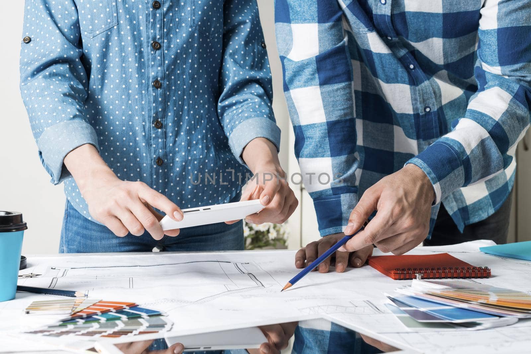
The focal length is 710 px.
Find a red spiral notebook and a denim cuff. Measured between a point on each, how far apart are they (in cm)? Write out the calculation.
Red spiral notebook: at (426, 267), depth ≈ 93.5 cm
Denim cuff: at (63, 146), depth ≈ 93.6 cm
Difference in the image plane ≈ 50.7 cm
Depth difference = 93.6 − 93.5 = 0.1 cm
Straight-line distance = √(difference in the image plane² + depth difference²) = √(50.7² + 0.1²) = 50.7 cm
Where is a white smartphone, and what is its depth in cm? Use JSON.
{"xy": [213, 214], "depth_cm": 84.8}
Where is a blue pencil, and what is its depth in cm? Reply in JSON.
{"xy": [318, 260], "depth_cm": 87.7}
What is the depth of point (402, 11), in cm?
109.1
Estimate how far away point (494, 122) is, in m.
0.983
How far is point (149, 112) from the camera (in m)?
1.057
